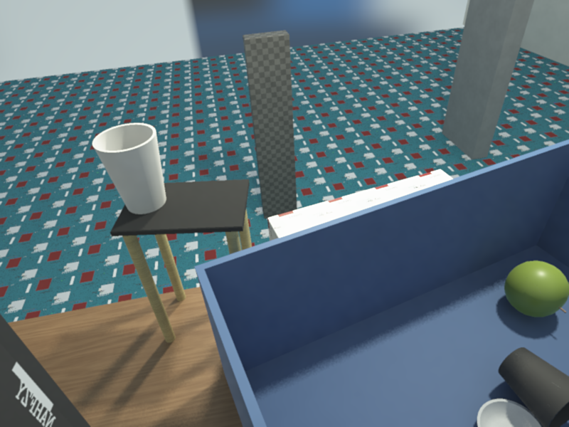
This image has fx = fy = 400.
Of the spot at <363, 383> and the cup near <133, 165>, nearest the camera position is the cup near <133, 165>.
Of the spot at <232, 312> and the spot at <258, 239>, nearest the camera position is the spot at <232, 312>.
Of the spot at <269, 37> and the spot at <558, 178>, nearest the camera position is the spot at <558, 178>.
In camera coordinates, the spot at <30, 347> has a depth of 61.3 centimetres.
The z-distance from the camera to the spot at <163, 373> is 56.7 centimetres.
